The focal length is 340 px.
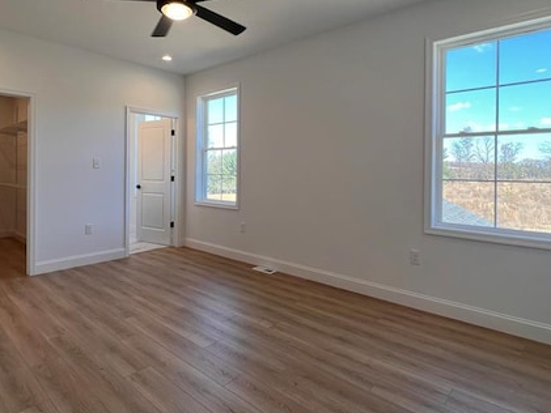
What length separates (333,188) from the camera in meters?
3.77

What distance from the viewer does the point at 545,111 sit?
269 cm

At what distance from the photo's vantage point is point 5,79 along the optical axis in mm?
3394

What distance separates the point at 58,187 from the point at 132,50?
1.94 m

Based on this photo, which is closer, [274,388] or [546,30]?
[274,388]

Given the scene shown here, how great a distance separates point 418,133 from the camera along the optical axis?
318 centimetres

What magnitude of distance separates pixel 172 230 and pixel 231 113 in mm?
2105

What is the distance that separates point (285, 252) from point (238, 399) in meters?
2.37

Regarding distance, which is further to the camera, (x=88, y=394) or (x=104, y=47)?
(x=104, y=47)

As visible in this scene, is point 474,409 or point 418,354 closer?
point 474,409

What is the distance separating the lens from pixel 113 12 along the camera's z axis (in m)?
2.99

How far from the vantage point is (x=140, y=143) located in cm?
566

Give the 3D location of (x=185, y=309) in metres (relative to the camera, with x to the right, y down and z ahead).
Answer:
(-0.82, 0.89, 3.09)

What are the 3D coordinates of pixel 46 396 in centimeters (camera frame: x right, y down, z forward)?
(-125, 102, 187)

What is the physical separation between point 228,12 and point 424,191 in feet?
8.07

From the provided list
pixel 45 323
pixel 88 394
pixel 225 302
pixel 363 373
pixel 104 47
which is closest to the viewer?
pixel 88 394

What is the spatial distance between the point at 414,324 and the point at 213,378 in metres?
1.71

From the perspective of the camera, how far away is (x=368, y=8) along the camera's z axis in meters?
3.12

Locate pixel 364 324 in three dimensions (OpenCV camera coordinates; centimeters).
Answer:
(69, 93, 295)

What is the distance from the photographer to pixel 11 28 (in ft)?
10.8

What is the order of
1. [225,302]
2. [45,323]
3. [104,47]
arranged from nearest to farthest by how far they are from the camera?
[45,323]
[225,302]
[104,47]

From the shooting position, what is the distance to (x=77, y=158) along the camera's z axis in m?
4.09

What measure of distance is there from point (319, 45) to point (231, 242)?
2.80 metres
